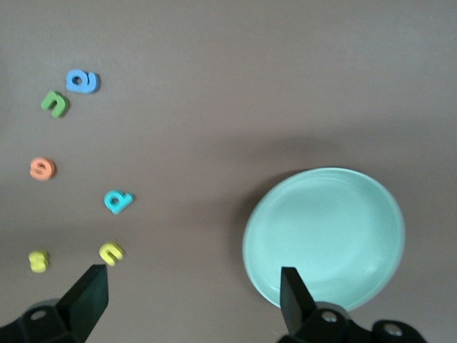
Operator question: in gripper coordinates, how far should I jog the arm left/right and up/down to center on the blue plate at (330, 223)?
Right 0.159 m, down 0.039 m.
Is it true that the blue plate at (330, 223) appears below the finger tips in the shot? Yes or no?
No.
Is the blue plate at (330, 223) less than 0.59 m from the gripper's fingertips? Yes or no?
Yes.
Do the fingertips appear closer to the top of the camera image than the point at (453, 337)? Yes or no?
Yes.
